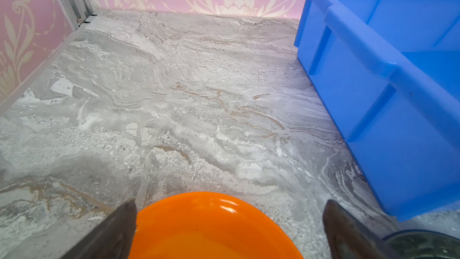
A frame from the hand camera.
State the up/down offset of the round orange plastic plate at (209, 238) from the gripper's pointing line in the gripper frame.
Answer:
Down by 2.0 inches
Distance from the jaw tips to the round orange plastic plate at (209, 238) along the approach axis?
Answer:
0.6 inches
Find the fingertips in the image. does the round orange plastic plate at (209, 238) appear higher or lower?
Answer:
Lower
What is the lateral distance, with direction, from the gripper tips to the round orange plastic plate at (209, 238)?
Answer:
Left by 0.5 inches
